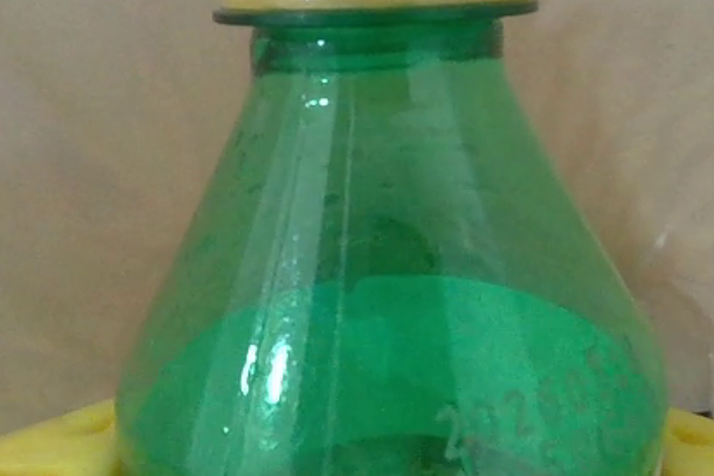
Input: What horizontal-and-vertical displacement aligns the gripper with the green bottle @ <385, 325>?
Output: 0.1 cm left, 3.3 cm up
